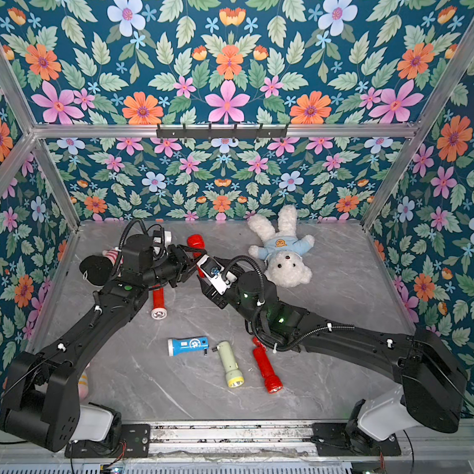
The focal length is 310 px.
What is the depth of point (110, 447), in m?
0.67
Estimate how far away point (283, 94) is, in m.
0.88
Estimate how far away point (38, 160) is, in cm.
100.9
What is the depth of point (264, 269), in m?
1.04
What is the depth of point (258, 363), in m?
0.85
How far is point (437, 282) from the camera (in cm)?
91.2
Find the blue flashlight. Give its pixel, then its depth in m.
(174, 345), 0.858 m
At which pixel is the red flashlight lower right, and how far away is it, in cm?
(273, 383), 81.8 cm
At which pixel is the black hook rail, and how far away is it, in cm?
(260, 133), 93.4 cm
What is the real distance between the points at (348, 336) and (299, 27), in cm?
73.3
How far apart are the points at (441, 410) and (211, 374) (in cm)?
54.5
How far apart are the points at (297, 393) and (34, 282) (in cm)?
88.1
